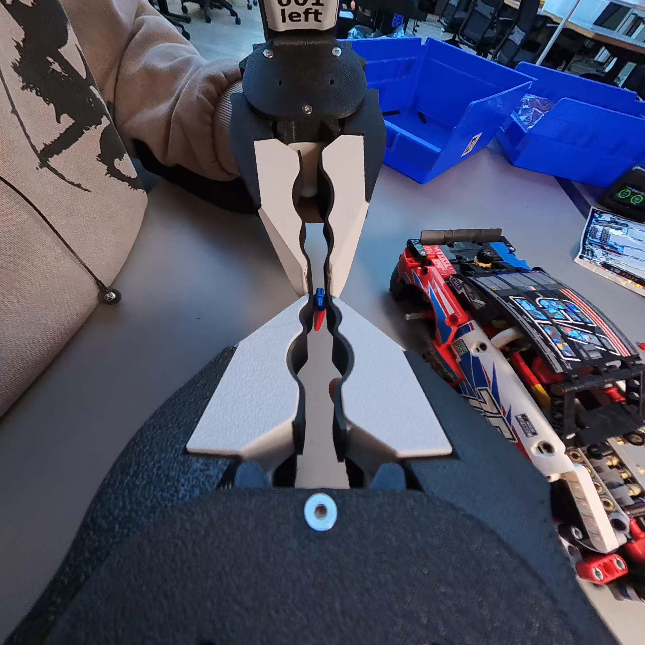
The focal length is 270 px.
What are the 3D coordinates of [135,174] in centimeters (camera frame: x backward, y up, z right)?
(-23.3, 12.8, -16.1)

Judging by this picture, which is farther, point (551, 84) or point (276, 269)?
point (551, 84)

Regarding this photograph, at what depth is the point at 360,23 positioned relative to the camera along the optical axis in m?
2.03

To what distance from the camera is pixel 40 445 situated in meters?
0.15

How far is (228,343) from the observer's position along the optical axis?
0.20 metres

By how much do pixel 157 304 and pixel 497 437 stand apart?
228mm

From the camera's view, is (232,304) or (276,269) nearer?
(232,304)

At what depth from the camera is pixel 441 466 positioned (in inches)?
2.39

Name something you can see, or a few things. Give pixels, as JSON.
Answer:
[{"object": "pin", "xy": [318, 297]}]

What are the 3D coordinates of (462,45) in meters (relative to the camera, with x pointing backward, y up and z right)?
(-4.046, 4.141, 2.087)

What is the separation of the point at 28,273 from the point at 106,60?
0.20 meters

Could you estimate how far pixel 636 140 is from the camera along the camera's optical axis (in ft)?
1.40

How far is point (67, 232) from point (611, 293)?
52.7cm

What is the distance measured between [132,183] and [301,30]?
17.4cm

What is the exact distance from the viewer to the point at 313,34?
0.16 m

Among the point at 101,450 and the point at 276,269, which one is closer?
the point at 101,450

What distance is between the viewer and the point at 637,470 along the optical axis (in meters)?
0.16

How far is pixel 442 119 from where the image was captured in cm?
54.9
